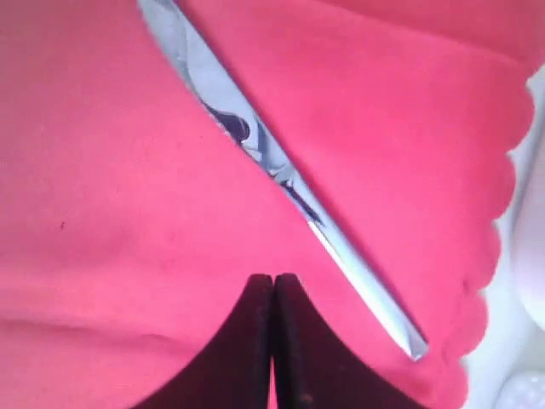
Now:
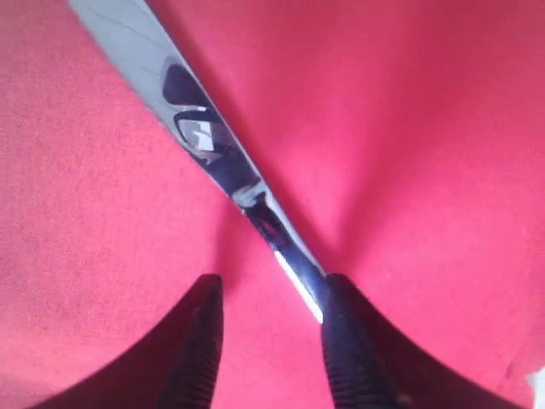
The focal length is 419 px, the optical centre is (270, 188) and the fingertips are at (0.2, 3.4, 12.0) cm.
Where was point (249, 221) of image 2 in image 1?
[288, 197]
